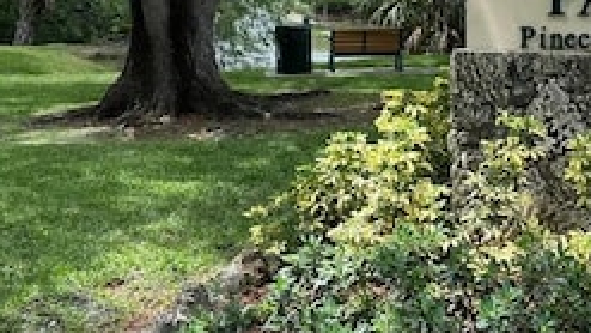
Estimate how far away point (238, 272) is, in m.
4.312
